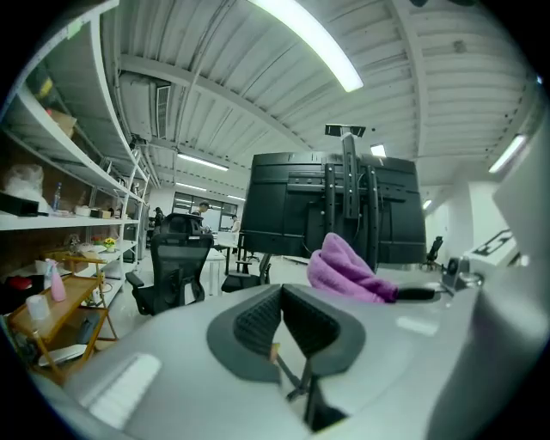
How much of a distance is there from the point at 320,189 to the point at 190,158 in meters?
2.929

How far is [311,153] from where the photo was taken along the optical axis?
80.5cm

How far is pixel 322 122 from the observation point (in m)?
1.709

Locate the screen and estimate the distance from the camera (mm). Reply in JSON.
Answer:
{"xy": [331, 205], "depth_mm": 574}

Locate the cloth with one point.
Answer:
(344, 269)

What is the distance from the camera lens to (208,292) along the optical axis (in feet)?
5.721

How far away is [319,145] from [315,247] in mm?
2416

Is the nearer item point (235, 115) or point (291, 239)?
point (291, 239)

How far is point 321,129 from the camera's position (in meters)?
1.867

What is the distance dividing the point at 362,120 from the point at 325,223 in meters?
2.049

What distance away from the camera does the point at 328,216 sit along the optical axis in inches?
22.48

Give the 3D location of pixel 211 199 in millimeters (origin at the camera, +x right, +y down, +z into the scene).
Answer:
(-2392, -711, 4424)

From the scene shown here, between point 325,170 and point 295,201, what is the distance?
23.9 cm

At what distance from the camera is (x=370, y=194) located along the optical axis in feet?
1.752

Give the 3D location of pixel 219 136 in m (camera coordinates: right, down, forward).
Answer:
(-1.160, -1.674, 2.224)

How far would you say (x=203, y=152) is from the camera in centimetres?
277.5

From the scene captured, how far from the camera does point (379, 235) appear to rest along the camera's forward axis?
598 millimetres

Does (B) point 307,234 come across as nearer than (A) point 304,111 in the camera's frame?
Yes
